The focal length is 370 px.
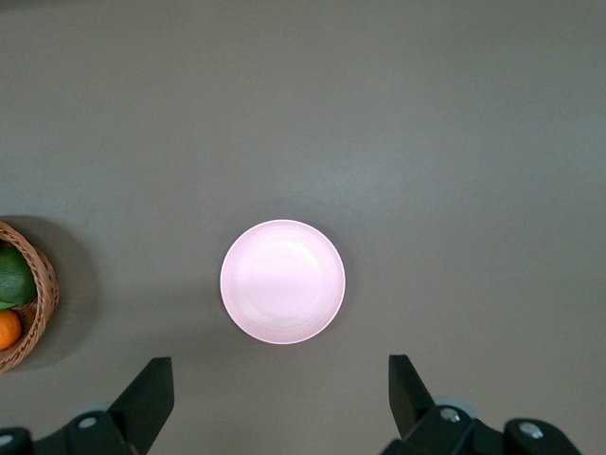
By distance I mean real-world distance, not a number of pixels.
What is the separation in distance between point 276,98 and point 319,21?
0.479 feet

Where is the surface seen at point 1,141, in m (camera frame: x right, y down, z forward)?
(-0.495, -0.142, 0.591)

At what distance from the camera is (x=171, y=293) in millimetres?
598

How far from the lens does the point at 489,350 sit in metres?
0.608

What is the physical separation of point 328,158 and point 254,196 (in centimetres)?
13.6

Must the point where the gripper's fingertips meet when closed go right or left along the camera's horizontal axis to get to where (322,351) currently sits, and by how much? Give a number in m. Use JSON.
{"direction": "right", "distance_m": 0.039}

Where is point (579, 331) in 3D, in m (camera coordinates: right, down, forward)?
(0.460, 0.172, 0.610)

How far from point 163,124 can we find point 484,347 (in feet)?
2.119

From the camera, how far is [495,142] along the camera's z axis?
605 mm

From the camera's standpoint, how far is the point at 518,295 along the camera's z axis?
0.608m

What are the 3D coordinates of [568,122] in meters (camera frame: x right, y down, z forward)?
(0.440, -0.178, 0.607)

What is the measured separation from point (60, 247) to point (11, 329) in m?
0.135

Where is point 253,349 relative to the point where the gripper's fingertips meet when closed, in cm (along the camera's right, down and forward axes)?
(-7.5, 13.8, 43.7)

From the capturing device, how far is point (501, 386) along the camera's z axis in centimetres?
60.9

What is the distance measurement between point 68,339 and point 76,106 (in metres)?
0.382

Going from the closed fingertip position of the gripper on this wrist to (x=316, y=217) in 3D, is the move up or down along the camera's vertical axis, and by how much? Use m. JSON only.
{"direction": "up", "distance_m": 0.078}

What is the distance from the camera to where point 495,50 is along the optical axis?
60.4 centimetres

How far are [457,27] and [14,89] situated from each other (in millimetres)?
734

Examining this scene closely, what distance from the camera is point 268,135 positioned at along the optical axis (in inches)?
23.55

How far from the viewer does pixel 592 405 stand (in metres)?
0.612

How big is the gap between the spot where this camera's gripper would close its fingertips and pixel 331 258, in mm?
426

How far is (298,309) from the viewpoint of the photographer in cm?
59.3
